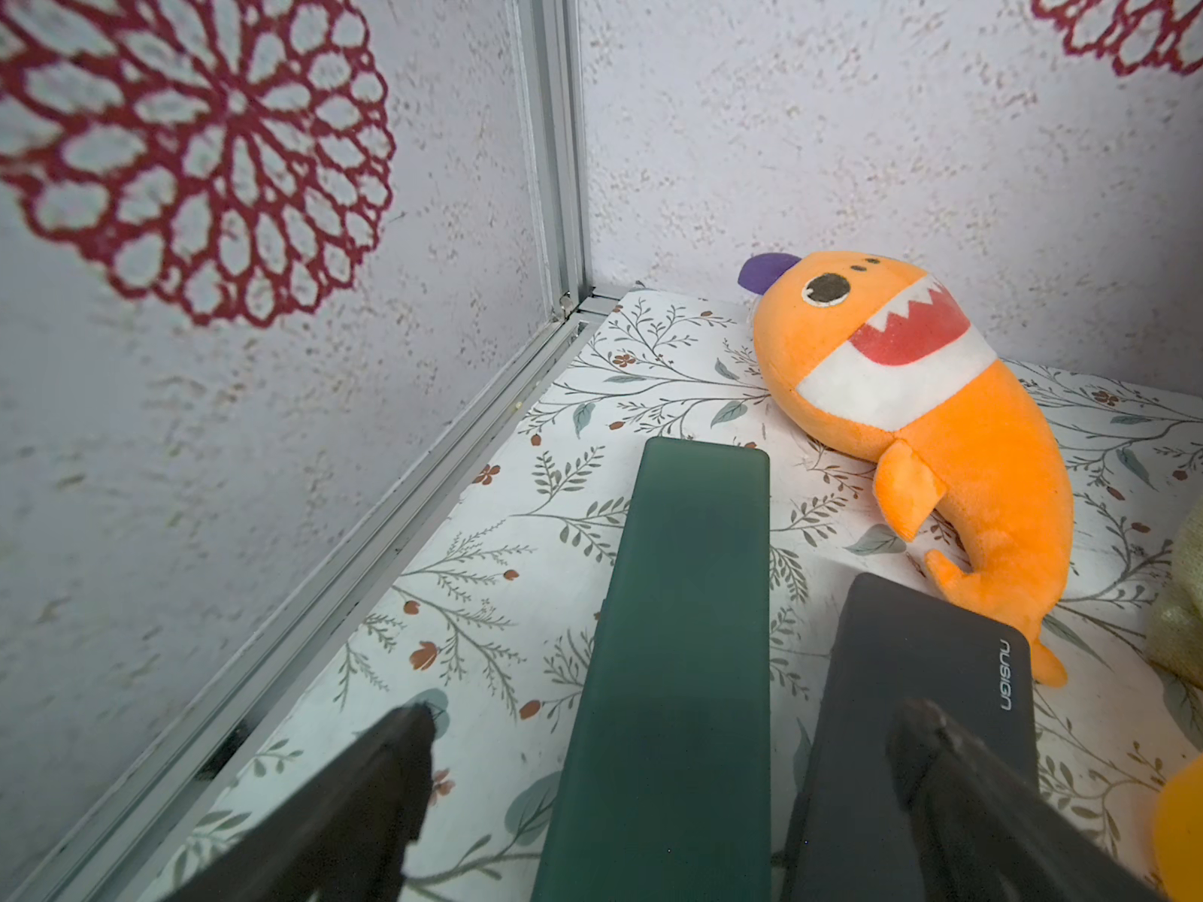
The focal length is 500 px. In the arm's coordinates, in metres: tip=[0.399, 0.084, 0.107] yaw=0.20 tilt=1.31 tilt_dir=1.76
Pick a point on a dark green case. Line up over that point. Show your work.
Dark green case: pixel (675, 624)
Going straight down, the gripper lands at: (668, 847)
Offset right in the image ≈ 0.002 m
Offset up in the image ≈ 0.067 m
Image right, in the arm's axes = (cos(yaw), sin(yaw)) = (cos(0.20), sin(0.20)) = (0.980, 0.199)
Image up, in the arm's axes = (-sin(yaw), cos(yaw)) = (-0.199, 0.980)
Move = offset right * image right + offset up * image up = 0.002 * (0.980, 0.199) + 0.067 * (-0.199, 0.980) = (-0.011, 0.066) m
New position = tip + move = (0.399, 0.084) + (-0.011, 0.066) = (0.388, 0.150) m
Distance to move = sqrt((-0.011)^2 + 0.066^2) = 0.067 m
Lined up to begin with (within 0.02 m)? 0.067 >= 0.02, so no
